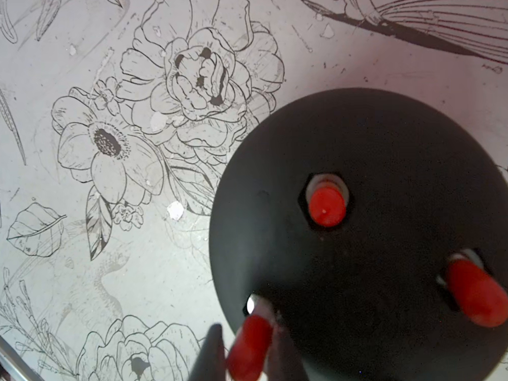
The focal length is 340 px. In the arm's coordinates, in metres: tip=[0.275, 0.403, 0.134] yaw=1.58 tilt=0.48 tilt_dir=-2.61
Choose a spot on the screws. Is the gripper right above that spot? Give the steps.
Screws: at (254, 303)
Spot straight below the gripper: (245, 345)
Offset right in the image ~ 0.001 m
Offset up in the image ~ 0.007 m
Image right, in the arm's axes = (cos(yaw), sin(yaw)) = (cos(1.58), sin(1.58)) = (-0.009, 1.000)
Image up, in the arm's axes = (-sin(yaw), cos(yaw)) = (-1.000, -0.009)
Move = offset right * image right + offset up * image up = 0.001 * (-0.009, 1.000) + 0.007 * (-1.000, -0.009) = (-0.007, 0.001) m
Goal = tip + move = (0.275, 0.403) + (-0.007, 0.001) = (0.268, 0.404) m
Length of the move = sqrt((-0.007)**2 + 0.001**2) = 0.007 m
Lined up (within 0.02 m)? 0.007 < 0.02, so yes
